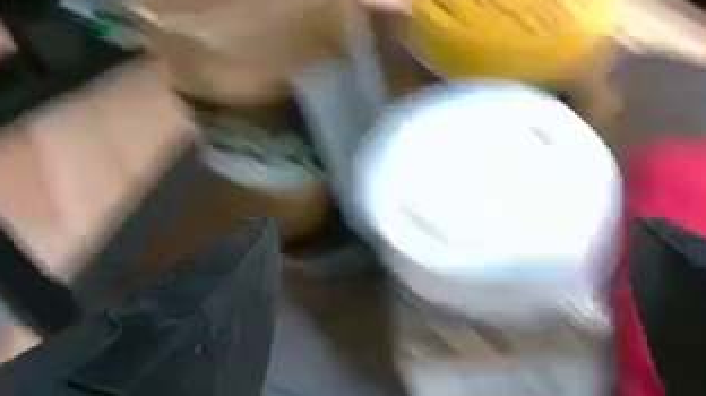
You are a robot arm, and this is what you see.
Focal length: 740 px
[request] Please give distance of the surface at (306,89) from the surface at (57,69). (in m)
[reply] around 0.389 m
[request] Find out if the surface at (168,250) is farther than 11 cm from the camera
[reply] yes
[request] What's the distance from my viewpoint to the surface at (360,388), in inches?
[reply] around 8.8 in
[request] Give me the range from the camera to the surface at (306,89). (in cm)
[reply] around 19.0 cm
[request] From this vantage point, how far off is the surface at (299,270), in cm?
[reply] around 24.9 cm
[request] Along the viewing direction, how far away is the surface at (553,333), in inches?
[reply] around 5.5 in
